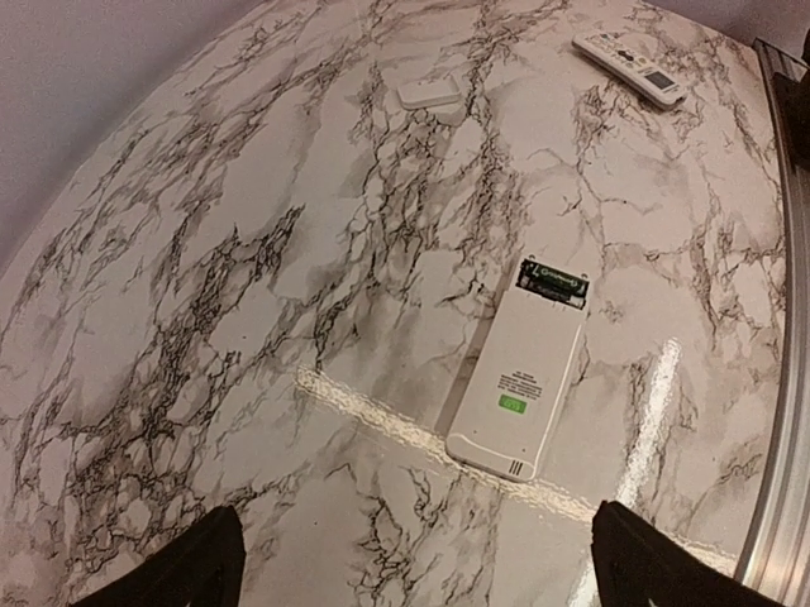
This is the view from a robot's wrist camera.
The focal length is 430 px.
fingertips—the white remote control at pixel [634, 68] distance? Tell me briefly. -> About 44.2 cm straight-line.
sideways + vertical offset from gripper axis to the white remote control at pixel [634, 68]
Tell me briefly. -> Shift 21.7 cm right and 17.0 cm up.
